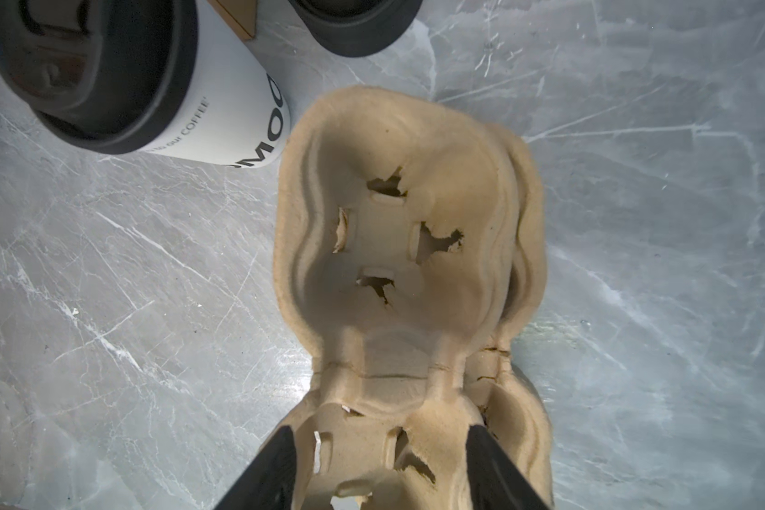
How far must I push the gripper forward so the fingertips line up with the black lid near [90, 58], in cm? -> 6.2cm ahead.
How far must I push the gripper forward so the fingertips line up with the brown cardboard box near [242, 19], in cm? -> 19.9cm ahead.
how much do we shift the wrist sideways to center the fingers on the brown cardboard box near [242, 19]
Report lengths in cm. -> It's 9.9cm to the left.
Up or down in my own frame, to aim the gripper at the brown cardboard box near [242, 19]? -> You'd move up.
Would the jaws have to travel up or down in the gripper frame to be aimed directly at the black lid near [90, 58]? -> Shift up.
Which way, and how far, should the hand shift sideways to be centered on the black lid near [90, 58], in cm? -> Something like 10.2cm to the left.
